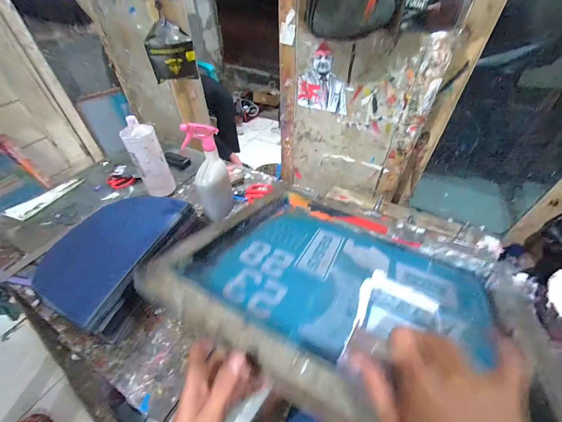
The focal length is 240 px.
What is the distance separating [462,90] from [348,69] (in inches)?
10.95

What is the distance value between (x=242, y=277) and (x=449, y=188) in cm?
72.1

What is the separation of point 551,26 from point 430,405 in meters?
0.740

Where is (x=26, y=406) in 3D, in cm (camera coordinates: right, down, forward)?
(-102.7, 78.5, 97.7)

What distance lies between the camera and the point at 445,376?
0.195m

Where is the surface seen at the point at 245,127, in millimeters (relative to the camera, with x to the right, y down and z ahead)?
(-398, -933, 2715)

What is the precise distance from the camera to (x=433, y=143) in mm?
684

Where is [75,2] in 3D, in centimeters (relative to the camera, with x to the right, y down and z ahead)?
(-130.7, -132.5, 154.2)

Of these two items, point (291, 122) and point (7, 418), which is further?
point (7, 418)

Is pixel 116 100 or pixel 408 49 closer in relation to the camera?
pixel 408 49

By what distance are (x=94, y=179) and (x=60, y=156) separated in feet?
4.402

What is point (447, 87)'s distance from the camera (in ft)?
1.947

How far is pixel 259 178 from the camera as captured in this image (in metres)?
0.846

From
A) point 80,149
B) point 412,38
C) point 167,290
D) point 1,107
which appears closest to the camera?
point 167,290

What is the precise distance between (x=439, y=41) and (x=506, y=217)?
21.99 inches

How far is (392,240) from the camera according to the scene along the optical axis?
592mm

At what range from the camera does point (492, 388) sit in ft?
0.627

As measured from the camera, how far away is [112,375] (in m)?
0.437

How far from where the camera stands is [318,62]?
0.604 metres

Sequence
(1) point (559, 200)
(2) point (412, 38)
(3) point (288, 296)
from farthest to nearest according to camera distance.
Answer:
(1) point (559, 200) → (2) point (412, 38) → (3) point (288, 296)

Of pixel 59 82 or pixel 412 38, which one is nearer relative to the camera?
pixel 412 38

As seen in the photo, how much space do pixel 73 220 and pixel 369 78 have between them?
0.924 metres

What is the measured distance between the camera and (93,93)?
5.772 ft
